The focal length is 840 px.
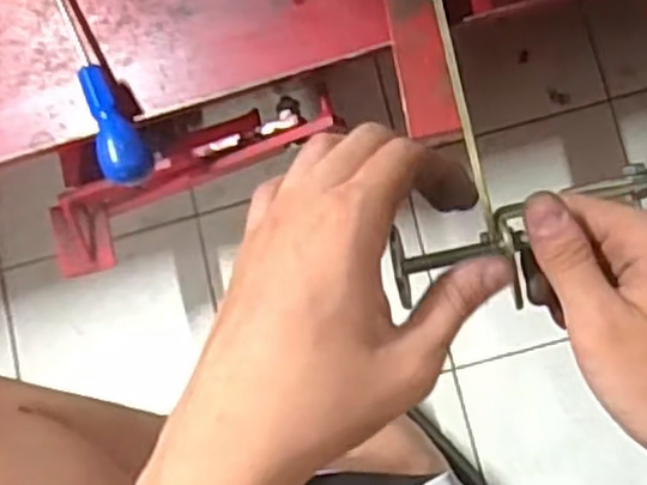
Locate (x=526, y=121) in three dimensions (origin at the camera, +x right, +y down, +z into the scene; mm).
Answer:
(185, -110, 743)

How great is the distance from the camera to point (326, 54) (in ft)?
1.998

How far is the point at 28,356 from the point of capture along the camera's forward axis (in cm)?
83.3

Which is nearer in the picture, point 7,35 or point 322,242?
point 322,242

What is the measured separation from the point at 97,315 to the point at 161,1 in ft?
1.043

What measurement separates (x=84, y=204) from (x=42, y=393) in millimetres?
317

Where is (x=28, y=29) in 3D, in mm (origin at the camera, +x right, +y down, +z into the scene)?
(-216, -159, 656)

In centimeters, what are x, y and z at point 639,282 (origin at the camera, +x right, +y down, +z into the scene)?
(11.5, 1.5, 29.2)

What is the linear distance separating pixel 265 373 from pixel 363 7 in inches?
15.48

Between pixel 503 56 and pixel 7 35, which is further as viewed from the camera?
pixel 503 56

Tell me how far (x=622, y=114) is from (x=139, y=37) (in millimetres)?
411

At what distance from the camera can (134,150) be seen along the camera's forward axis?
2.002 feet

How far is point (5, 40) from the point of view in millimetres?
660

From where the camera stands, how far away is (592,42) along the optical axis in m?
0.725

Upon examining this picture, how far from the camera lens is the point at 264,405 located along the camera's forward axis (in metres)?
0.265

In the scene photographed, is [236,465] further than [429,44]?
No

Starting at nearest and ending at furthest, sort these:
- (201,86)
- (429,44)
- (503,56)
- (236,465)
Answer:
(236,465) < (429,44) < (201,86) < (503,56)

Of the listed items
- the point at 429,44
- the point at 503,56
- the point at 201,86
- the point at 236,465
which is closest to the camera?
the point at 236,465

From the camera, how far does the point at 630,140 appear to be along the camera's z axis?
71.5 cm

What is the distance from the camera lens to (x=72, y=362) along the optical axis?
0.821 meters

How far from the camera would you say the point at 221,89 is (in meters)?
0.625

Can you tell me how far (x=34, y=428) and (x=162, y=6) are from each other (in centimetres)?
37.3

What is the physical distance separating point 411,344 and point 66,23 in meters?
0.471
